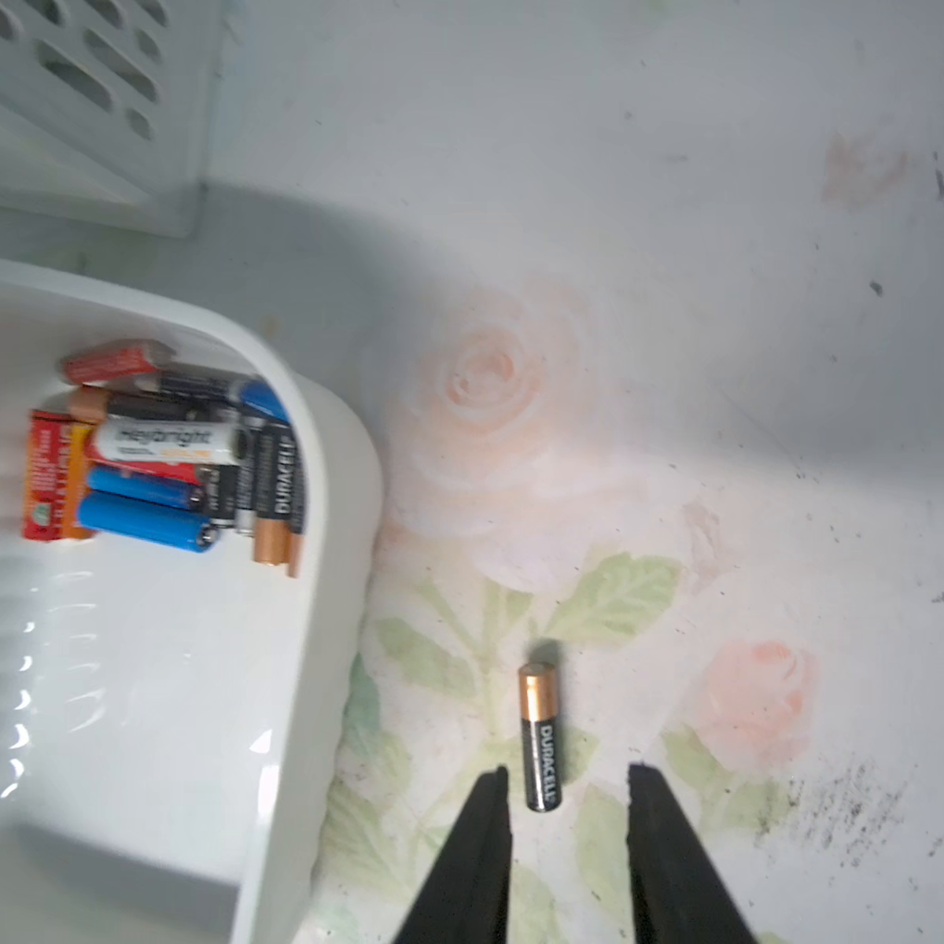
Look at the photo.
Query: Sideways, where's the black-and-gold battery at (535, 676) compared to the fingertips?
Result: 0.7 centimeters to the left.
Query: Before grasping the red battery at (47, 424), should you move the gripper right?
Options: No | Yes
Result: No
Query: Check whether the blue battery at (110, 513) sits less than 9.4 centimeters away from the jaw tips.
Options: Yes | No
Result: No
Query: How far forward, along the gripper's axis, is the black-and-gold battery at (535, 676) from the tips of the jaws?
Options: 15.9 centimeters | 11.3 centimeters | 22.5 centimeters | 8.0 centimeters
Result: 8.0 centimeters
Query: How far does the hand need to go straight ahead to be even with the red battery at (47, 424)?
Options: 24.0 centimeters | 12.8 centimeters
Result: 12.8 centimeters
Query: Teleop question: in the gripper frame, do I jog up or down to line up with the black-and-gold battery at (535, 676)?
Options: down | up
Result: down
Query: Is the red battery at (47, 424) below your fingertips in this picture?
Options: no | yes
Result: no
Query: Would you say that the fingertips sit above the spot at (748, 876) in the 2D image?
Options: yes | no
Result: yes
